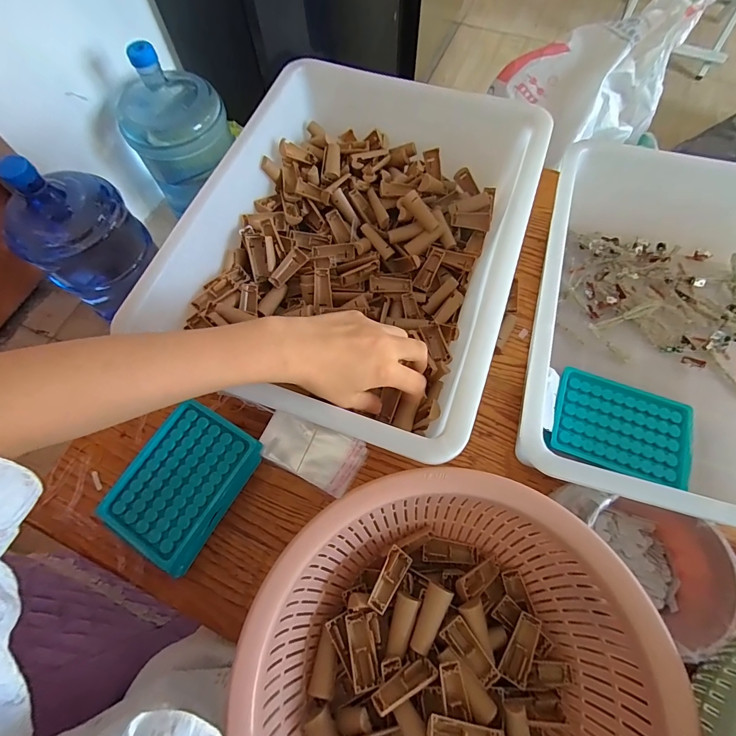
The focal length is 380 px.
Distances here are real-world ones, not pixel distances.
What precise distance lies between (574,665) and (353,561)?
193 millimetres

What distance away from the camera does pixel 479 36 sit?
1387 mm

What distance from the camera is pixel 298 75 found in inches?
18.07

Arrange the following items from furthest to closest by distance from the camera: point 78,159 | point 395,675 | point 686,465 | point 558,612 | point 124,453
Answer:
point 78,159, point 124,453, point 686,465, point 558,612, point 395,675

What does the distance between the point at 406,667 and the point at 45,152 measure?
1.148 metres

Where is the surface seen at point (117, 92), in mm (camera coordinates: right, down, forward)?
(-614, -676, 935)

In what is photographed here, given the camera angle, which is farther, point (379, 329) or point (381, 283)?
point (381, 283)

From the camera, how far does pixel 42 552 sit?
1.665 feet

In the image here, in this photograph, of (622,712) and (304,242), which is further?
(304,242)

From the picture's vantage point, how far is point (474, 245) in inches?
18.50

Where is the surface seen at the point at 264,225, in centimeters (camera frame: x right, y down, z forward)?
(-11.6, -16.1, 43.0)

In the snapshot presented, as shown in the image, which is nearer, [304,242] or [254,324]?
[254,324]

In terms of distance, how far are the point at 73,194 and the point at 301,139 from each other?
1.899ft

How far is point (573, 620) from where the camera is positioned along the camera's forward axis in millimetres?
307

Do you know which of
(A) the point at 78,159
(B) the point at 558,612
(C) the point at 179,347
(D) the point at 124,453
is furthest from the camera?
(A) the point at 78,159

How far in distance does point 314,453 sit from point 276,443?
4.3cm

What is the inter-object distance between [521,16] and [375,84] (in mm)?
1494

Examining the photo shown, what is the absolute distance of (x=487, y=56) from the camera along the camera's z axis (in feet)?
4.477

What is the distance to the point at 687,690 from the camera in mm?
236

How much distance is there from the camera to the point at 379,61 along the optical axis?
1186mm

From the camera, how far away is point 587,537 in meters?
0.271

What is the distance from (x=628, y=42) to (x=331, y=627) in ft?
3.834

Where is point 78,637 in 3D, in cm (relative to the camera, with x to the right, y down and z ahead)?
(-28.0, 26.2, 37.0)
